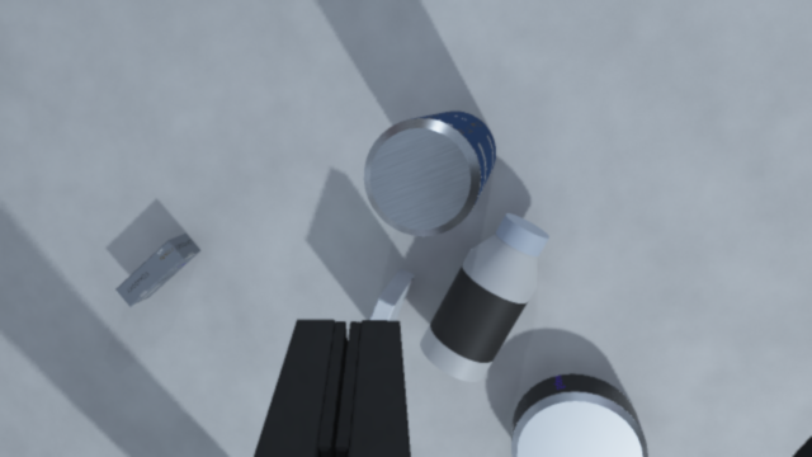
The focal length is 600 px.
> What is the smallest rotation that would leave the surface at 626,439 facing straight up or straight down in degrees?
0
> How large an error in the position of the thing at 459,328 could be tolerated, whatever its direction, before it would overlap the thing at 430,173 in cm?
2.3
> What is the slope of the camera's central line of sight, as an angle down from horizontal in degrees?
73
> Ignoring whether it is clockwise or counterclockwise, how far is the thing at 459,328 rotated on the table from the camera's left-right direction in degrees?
64
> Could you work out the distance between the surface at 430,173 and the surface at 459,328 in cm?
13.8
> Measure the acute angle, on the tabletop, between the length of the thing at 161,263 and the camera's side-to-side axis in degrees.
40
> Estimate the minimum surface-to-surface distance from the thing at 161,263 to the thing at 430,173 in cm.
17.5
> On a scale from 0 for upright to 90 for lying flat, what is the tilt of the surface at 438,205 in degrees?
90
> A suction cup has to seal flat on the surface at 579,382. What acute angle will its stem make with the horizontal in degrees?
0
